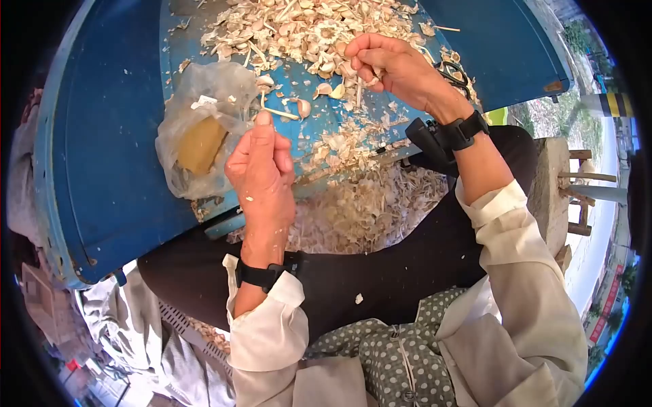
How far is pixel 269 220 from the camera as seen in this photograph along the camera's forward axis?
0.630 feet

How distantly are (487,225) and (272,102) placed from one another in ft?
1.183

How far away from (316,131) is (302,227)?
310 mm

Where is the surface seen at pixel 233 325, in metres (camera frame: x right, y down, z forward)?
(-0.113, 0.149, 0.204)

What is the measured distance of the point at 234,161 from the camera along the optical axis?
0.191 meters

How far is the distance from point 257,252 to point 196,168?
0.528 ft

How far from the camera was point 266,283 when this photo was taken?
0.208 meters

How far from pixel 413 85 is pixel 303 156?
0.184 m

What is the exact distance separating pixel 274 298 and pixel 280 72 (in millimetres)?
329

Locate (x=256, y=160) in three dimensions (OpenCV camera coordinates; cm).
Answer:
(-6.0, -3.6, 17.0)

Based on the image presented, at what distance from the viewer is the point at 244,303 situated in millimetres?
209

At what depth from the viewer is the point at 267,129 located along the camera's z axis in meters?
0.173

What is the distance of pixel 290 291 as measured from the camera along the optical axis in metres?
0.206

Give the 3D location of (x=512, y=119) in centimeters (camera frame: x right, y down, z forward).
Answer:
(106.5, -47.7, 75.9)

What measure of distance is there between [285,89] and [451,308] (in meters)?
0.428

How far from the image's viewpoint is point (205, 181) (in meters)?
0.265

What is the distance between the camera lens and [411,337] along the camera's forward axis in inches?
7.17

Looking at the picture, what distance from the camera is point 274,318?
0.197m
